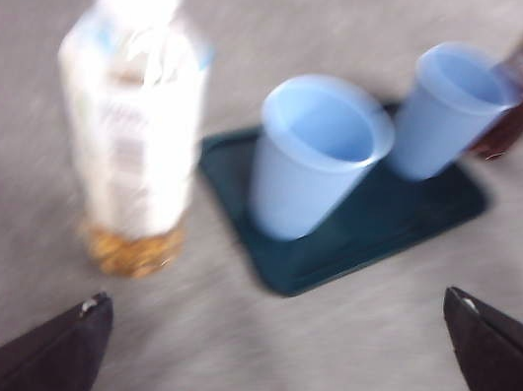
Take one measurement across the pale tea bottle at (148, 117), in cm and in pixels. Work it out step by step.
Physical span ≈ 6.2 cm
Endpoints: (68, 117), (201, 117)
Span in pixels = 201 - 68 = 133 px
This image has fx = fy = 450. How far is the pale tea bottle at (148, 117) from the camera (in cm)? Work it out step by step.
Distance = focal length × physical span / span in pixels = 450 × 6.2 / 133 = 21.0 cm
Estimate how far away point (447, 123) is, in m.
0.37
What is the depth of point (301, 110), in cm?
32.7
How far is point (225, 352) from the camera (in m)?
0.30
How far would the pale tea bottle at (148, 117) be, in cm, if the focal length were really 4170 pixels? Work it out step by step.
Distance = focal length × physical span / span in pixels = 4170 × 6.2 / 133 = 194.4 cm
